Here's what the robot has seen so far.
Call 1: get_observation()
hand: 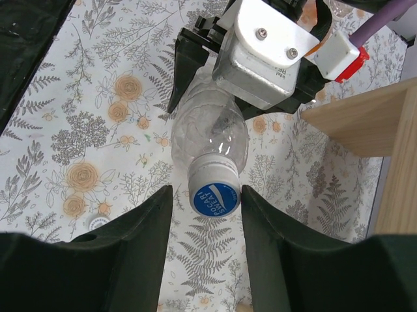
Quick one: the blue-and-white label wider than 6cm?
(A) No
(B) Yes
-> A
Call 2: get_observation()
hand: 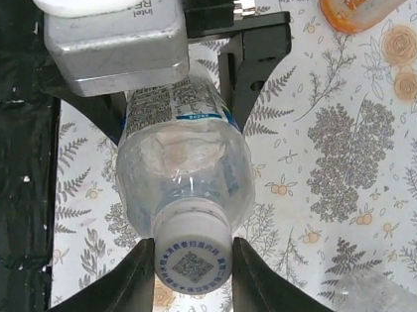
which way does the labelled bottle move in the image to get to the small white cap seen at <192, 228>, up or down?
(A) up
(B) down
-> B
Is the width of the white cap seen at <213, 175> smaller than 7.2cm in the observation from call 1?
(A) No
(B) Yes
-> B
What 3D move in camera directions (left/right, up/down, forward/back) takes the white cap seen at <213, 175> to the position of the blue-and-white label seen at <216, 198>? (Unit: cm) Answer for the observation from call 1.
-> 0.2cm to the right, then 1.3cm down, then 0.2cm forward.
